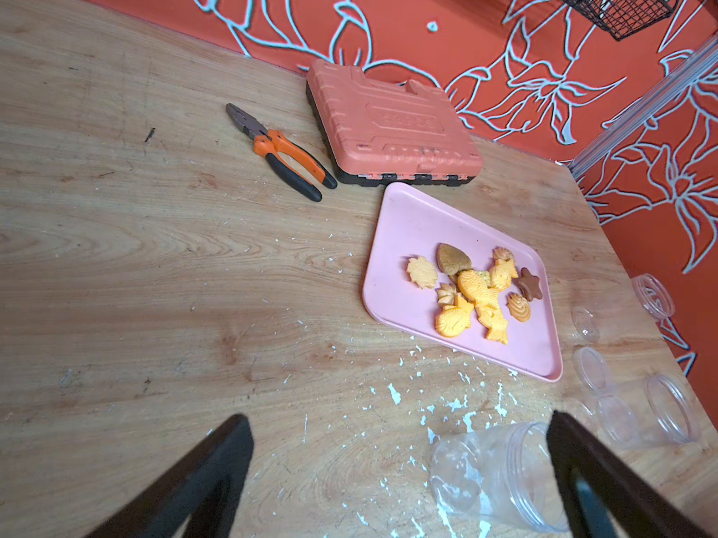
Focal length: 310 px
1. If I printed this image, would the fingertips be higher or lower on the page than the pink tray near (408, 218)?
lower
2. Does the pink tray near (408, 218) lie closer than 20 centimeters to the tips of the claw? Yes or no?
no
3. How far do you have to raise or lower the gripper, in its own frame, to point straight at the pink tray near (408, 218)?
7.0 centimeters down
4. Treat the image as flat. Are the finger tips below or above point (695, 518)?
above
